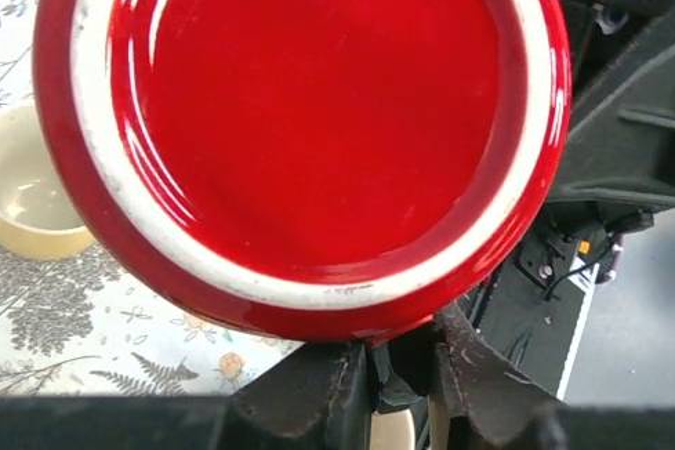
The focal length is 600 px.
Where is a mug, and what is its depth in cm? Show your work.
Location: (304, 51)
Edge pixels: (40, 113), (568, 113)
Apparent span = 568 - 40 = 528 px
Actual span ~ 8.2 cm
Depth = focal length * actual span / apparent span = 600 * 8.2 / 528 = 9.3 cm
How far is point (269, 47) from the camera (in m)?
0.095
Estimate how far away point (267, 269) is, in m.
0.090
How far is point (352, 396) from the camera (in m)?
0.080
